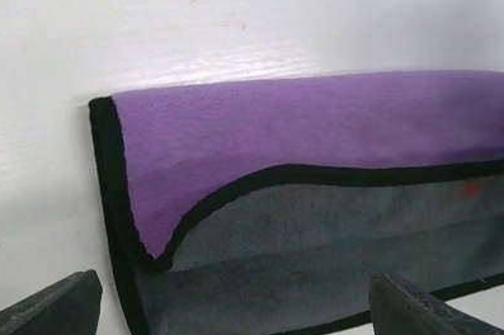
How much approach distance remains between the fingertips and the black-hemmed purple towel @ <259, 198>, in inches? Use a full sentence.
Along where the gripper points, the separation between its tips and the black-hemmed purple towel @ <259, 198> is 3.3 inches.
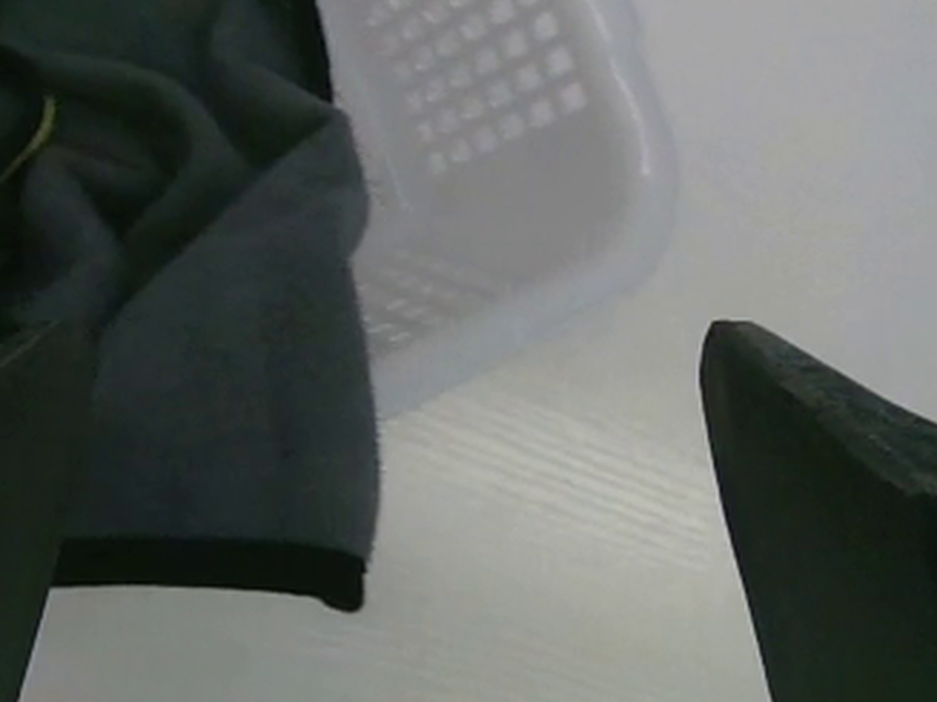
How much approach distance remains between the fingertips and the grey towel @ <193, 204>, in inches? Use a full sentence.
Along where the gripper points, the separation between its tips and the grey towel @ <193, 204> is 4.5 inches.
